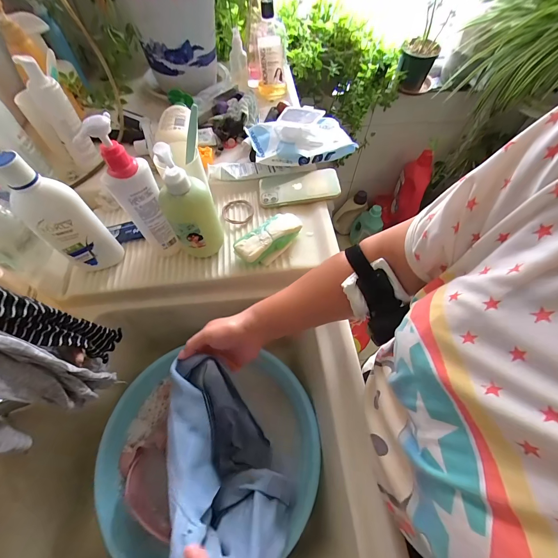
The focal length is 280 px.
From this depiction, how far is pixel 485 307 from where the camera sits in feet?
0.657

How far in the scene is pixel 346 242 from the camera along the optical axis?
6.143ft

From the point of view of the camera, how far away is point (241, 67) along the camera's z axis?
69.3 centimetres

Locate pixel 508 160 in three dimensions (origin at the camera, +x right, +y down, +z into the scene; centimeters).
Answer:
(16.8, -8.7, 20.8)

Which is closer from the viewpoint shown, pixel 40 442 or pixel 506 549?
pixel 506 549

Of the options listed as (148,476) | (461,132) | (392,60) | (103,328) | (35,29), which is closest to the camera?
(103,328)

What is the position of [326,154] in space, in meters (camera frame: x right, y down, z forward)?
(0.095, -0.247, 0.562)

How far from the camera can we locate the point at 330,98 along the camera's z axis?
109.6cm

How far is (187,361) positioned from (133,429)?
0.221 m

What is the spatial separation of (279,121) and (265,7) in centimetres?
25.7

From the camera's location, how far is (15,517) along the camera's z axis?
0.394 meters

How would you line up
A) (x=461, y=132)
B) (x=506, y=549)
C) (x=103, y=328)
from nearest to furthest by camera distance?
1. (x=506, y=549)
2. (x=103, y=328)
3. (x=461, y=132)

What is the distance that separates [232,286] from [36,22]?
0.623 meters

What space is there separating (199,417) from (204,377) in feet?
0.157

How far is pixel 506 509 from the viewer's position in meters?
0.166

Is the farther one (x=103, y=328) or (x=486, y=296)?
(x=103, y=328)

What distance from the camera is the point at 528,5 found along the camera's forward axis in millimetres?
897

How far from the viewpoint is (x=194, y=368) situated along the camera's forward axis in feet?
1.251

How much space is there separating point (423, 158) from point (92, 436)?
1.550 metres

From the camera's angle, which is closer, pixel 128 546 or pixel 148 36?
pixel 128 546

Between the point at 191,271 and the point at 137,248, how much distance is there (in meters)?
0.112

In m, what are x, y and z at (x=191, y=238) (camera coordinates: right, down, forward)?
(-0.130, -0.060, 0.419)

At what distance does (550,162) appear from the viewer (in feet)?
0.606
